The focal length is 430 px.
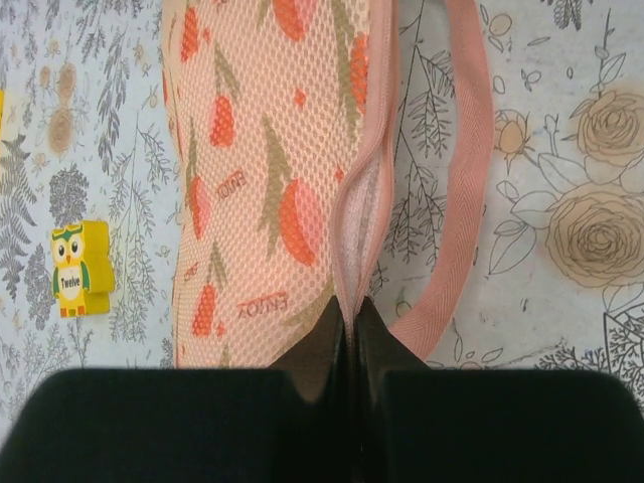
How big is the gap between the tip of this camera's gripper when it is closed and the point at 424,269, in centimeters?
6.0

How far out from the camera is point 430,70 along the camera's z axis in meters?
0.20

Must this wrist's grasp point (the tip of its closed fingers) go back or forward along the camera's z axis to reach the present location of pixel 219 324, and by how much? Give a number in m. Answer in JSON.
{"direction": "forward", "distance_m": 0.033}

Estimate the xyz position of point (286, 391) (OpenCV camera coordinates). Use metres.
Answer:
(-0.003, 0.013, 0.038)

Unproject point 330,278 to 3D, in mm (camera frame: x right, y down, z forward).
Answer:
(3, 13, 153)

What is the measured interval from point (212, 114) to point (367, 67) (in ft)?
0.24

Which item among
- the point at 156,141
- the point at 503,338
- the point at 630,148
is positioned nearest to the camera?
the point at 630,148

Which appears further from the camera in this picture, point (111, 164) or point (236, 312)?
point (111, 164)

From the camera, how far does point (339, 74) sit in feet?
0.51

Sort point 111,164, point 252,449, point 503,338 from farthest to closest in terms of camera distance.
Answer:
point 111,164 → point 503,338 → point 252,449

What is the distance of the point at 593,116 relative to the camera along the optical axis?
15.7 centimetres

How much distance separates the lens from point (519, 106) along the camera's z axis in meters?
0.17

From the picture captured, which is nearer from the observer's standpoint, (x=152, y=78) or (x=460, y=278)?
(x=460, y=278)

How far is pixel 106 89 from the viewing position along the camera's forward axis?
34.8cm

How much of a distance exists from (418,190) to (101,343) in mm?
280

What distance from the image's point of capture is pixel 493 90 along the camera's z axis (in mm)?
179

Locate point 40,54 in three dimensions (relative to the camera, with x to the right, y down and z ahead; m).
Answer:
(-0.250, -0.166, 0.408)

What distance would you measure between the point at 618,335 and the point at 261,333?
0.441ft

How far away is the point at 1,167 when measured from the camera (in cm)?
45.1

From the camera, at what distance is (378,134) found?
14.9 cm

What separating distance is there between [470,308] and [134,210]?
0.819 feet

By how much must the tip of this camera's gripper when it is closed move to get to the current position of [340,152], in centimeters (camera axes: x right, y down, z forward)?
(-0.4, -5.2, 0.6)

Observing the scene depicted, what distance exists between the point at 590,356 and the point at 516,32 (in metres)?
0.14

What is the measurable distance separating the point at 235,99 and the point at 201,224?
56 mm

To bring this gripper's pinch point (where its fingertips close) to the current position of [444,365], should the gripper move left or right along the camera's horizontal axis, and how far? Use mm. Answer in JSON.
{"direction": "right", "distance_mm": 44}

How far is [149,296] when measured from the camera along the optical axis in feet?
1.03

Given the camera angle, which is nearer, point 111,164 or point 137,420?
point 137,420
